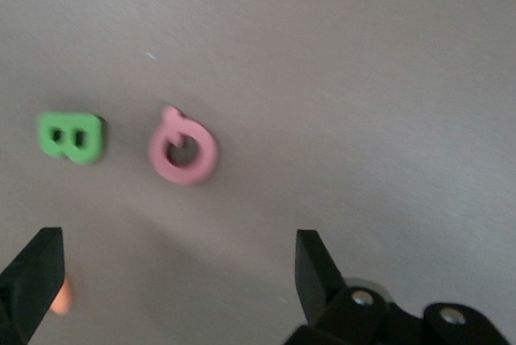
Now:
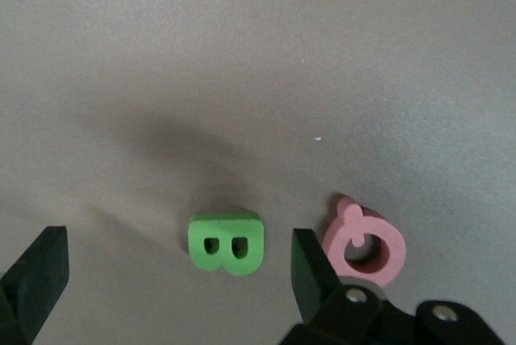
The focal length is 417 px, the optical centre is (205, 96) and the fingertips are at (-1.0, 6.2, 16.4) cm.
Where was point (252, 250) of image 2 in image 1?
[90, 143]
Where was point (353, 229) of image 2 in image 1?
[173, 130]
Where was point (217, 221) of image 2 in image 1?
[62, 115]
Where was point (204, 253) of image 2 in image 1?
[50, 141]
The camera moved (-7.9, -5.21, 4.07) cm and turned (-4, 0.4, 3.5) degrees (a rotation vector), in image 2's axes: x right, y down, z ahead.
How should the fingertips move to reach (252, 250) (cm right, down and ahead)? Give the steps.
Same point in image 1: (90, 143)
Lens distortion: small
Corrected for the turn = (90, 143) rotated by (4, -0.4, -3.5) degrees = (90, 121)
Disparity in x = 90 − 252 = -162 px
Pixels from centre = 90 − 205 = -115 px
Depth = (focal length × move right − pixels from centre × move ahead) / disparity = (417 × (-7.9) − (-115) × 4.07) / (-162) = (-3294.3 − (-468.05)) / (-162) = -2826.25 / (-162) = 17.4 cm
Right of the camera = (x − centre x) × depth / focal length = (252 − 205) × 17.4 / 417 = 2.0 cm
Down from the camera = (y − centre y) × depth / focal length = (250 − 96) × 17.4 / 417 = 6.4 cm
From the fingertips = (right, down, depth) − fingertips = (2.0, 6.4, 17.4) − (-1.0, 6.2, 16.4) = (3.0, 0.2, 1.0) cm
Between the fingers? maybe
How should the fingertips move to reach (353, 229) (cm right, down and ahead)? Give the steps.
Same point in image 1: (173, 130)
Lens distortion: small
Corrected for the turn = (173, 130) rotated by (4, -0.4, -3.5) degrees = (171, 103)
Disparity in x = 171 − 353 = -182 px
Pixels from centre = 171 − 205 = -34 px
Depth = (focal length × move right − pixels from centre × move ahead) / disparity = (417 × (-7.9) − (-34) × 4.07) / (-182) = (-3294.3 − (-138.38)) / (-182) = -3155.92 / (-182) = 17.3 cm
Right of the camera = (x − centre x) × depth / focal length = (353 − 205) × 17.3 / 417 = 6.1 cm
Down from the camera = (y − centre y) × depth / focal length = (229 − 96) × 17.3 / 417 = 5.5 cm
From the fingertips = (right, down, depth) − fingertips = (6.1, 5.5, 17.3) − (-1.0, 6.2, 16.4) = (7.1, -0.7, 0.9) cm
Between the fingers? no
